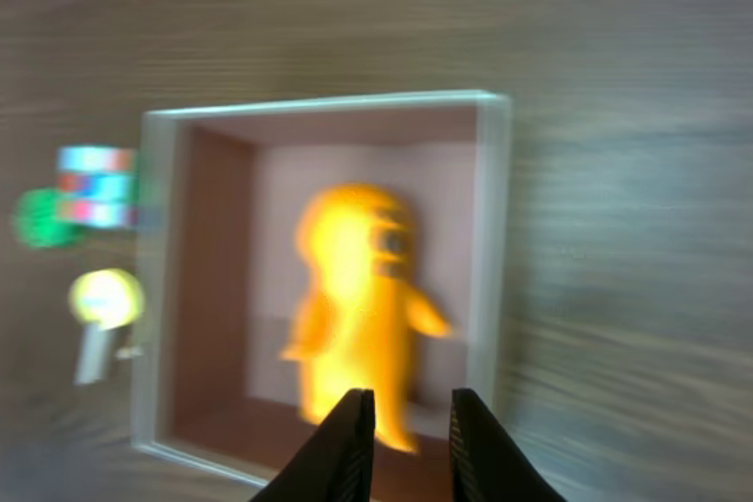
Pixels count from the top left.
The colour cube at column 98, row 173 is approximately 56 mm in width.
